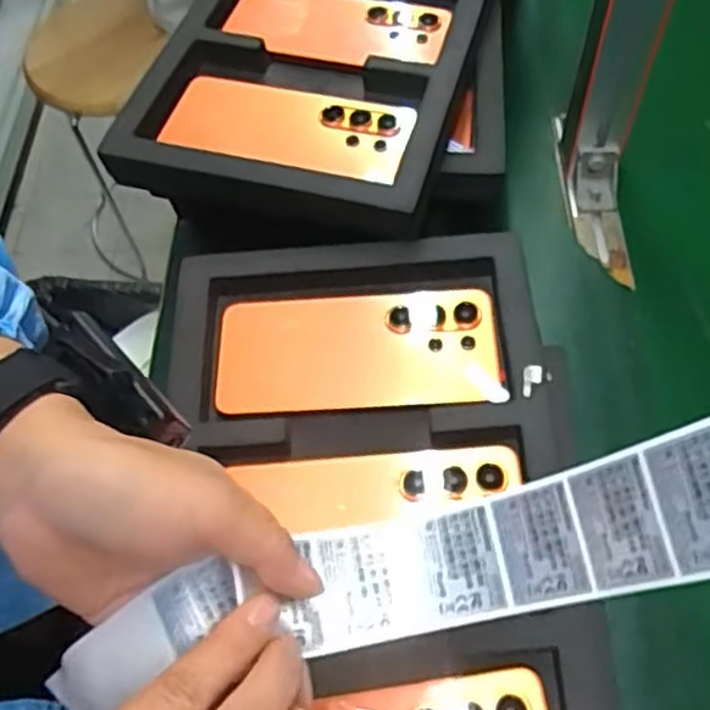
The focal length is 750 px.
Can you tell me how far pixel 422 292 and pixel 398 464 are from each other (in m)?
0.115

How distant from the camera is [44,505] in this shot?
25.5 centimetres

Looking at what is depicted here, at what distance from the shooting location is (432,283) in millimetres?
482

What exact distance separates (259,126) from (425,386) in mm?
217

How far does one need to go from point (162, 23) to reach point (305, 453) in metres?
1.013

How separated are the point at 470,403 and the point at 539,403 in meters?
0.040

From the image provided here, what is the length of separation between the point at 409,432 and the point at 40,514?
0.726 ft

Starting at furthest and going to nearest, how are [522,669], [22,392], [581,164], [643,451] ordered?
[581,164] > [522,669] > [22,392] > [643,451]

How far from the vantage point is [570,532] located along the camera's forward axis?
0.894 feet

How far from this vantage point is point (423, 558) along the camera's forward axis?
11.95 inches

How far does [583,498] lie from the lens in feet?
0.877

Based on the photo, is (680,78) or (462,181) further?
(680,78)

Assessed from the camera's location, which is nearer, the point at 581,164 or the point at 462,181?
the point at 462,181

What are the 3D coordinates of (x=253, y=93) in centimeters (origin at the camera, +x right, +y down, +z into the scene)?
(-7.3, -18.9, 53.5)

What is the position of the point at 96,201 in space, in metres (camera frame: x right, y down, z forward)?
(-0.563, -0.338, 1.662)

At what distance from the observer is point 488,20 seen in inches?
21.92

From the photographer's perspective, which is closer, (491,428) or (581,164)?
(491,428)

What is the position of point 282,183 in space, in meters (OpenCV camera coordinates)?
(-0.046, -0.110, 0.476)

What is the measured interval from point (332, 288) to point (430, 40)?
221 mm

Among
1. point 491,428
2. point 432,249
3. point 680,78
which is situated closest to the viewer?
point 491,428

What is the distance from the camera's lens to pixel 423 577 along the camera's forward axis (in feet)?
0.989

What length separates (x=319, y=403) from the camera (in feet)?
1.493

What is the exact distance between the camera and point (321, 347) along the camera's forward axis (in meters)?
0.472
